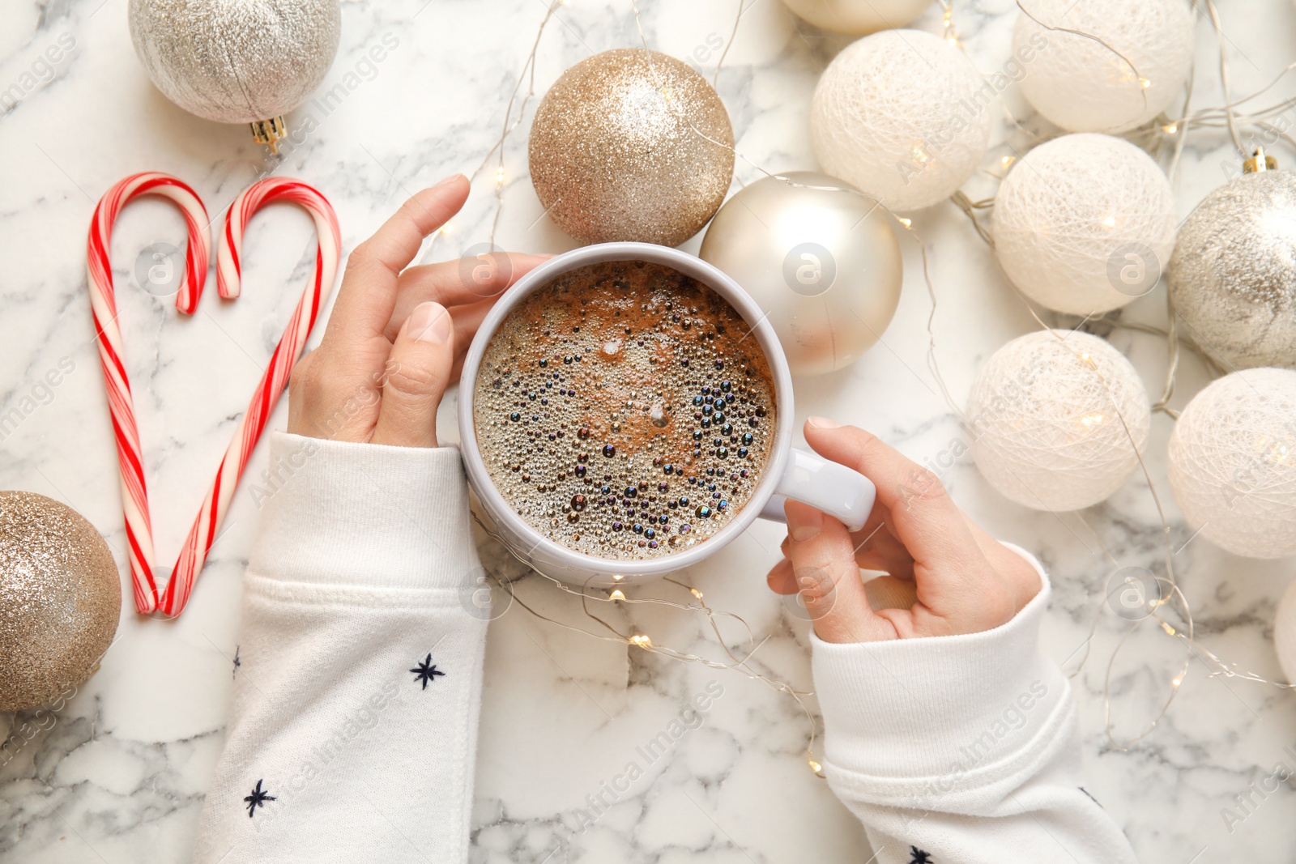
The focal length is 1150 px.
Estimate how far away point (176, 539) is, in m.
0.397
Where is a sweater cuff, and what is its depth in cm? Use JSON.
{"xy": [939, 705], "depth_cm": 34.9}
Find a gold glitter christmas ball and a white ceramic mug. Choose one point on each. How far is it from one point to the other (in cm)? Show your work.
Gold glitter christmas ball: at (632, 149), depth ≈ 35.3 cm
White ceramic mug: at (766, 492), depth ≈ 32.6 cm
Gap across the image ≈ 11.1 cm
Depth gap = 35.3 − 32.6 = 2.7 cm
Distance = √(gap across the image² + depth gap²) = √(11.1² + 2.7²) = 11.4 cm
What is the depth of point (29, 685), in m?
0.349
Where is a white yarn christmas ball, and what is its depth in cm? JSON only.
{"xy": [1085, 223], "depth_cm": 37.1}
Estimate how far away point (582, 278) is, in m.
0.343
